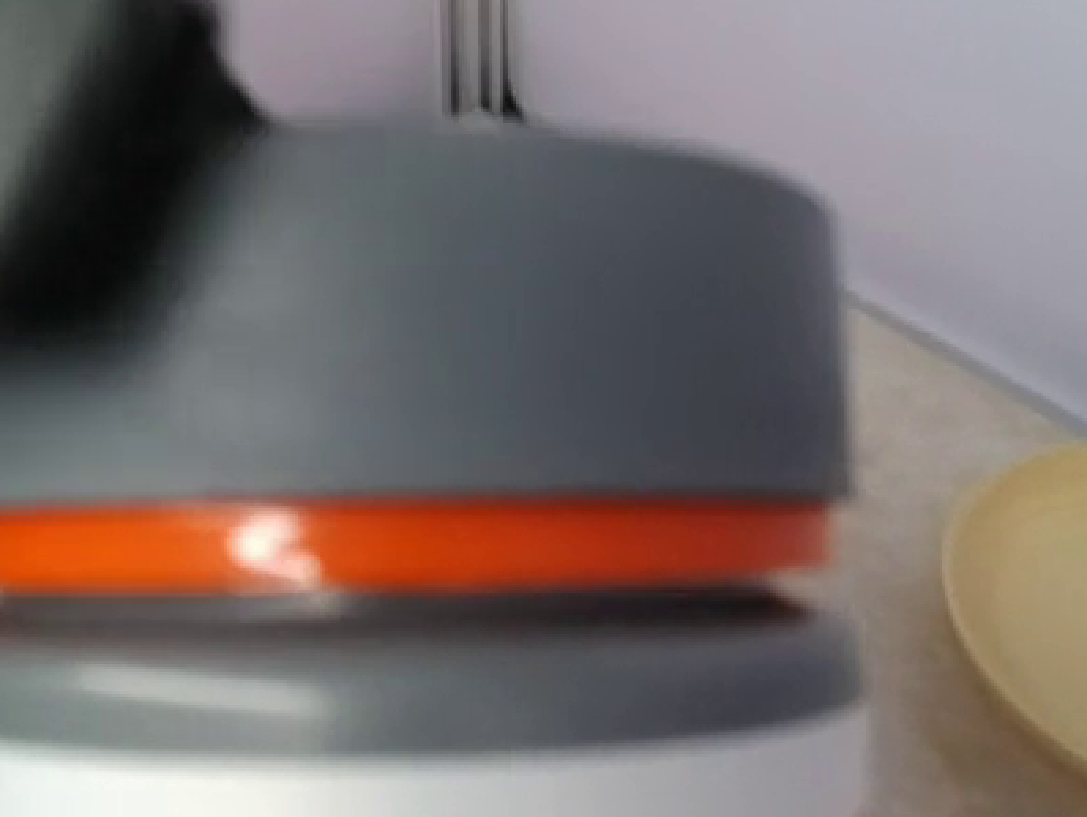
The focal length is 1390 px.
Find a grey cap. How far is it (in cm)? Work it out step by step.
Position in the image: (514, 312)
Opposite edges: (373, 133), (378, 497)
Apparent size = √((378 - 373)² + (497 - 133)²) = 364 px
True size ≈ 1.4 cm
Distance = focal length · true size / apparent size = 1390 · 1.4 / 364 = 5.3 cm
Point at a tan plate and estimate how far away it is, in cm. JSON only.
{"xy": [1069, 553], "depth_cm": 53.1}
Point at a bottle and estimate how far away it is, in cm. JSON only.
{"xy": [389, 750], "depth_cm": 5.0}
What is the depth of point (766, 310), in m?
0.059
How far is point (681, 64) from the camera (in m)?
0.777
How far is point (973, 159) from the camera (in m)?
0.632
